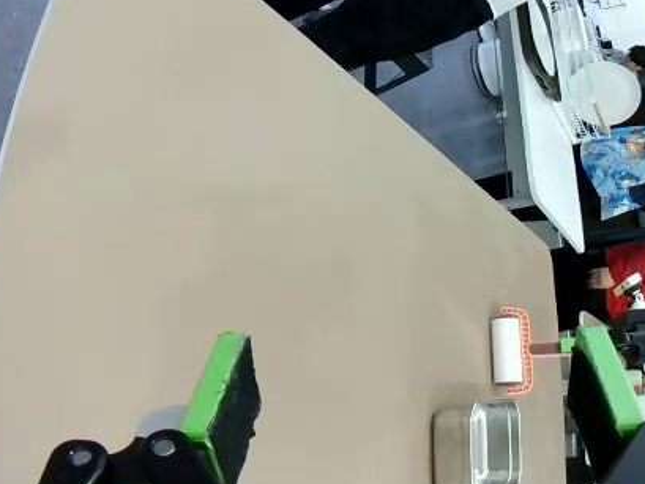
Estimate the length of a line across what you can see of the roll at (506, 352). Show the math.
Real size: about 10.6 cm
Edge pixels: (505, 317), (508, 385)
Size in the image = sqrt((508 - 505)^2 + (385 - 317)^2) = 68 px
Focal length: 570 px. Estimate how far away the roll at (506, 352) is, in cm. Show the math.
Distance from the camera = focal length * real size / size in the image = 570 * 10.6 / 68 = 88.9 cm
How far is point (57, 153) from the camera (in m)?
0.30
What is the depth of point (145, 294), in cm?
34.0
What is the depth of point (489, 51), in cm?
375.1
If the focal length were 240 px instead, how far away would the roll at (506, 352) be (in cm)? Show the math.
Distance from the camera = focal length * real size / size in the image = 240 * 10.6 / 68 = 37.4 cm
